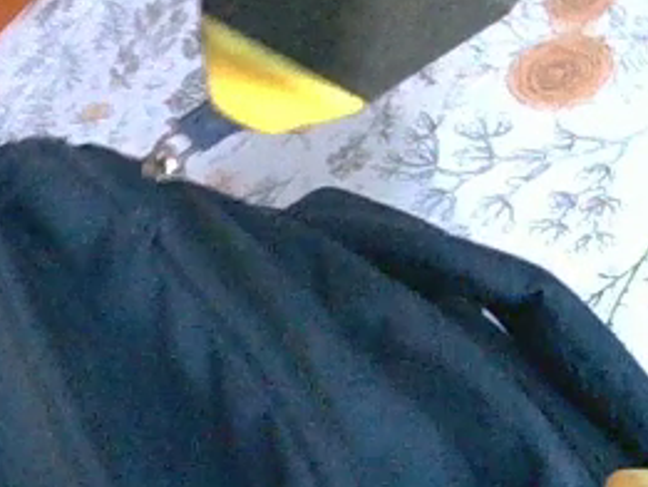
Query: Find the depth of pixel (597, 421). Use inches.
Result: 9.0
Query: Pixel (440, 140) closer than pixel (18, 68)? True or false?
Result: true
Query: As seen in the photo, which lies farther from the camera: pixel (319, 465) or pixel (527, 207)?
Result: pixel (527, 207)
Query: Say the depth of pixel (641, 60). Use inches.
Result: 14.6
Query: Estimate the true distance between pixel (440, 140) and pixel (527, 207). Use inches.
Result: 1.9
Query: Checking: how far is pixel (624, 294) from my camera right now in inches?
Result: 12.5
